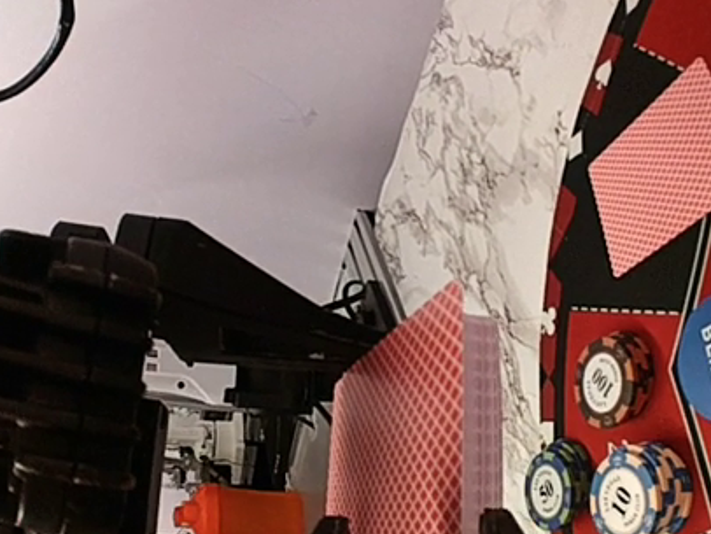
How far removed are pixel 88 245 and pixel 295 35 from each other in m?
0.556

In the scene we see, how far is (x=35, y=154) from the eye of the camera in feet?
2.006

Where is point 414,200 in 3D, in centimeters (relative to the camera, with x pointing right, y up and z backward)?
(5.2, 5.9, -53.3)

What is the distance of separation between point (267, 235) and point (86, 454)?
666 millimetres

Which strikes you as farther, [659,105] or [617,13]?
[617,13]

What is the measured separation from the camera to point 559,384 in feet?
0.962

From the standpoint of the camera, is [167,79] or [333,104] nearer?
[167,79]

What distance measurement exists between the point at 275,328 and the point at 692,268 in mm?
165

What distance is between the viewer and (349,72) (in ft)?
1.978

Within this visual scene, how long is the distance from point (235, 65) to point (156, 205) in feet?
0.631

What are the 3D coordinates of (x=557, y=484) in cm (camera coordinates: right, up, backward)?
(9.3, -10.4, -26.2)

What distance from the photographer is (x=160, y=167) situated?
0.644m

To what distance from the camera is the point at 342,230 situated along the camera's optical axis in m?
0.723

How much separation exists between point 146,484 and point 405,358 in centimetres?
8.8

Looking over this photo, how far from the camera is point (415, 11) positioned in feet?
1.857

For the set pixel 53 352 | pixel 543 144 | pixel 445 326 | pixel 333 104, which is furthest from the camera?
pixel 333 104

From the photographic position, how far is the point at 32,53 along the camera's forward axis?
0.541 metres

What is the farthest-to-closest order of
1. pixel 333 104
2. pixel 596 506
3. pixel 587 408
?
pixel 333 104
pixel 587 408
pixel 596 506

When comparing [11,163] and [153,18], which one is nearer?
[153,18]

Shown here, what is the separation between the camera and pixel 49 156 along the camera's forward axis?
0.615 metres

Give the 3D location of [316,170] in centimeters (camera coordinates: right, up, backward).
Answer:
(-4.5, 10.7, -67.1)

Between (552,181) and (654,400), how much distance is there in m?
0.144

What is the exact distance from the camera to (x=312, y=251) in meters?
0.739
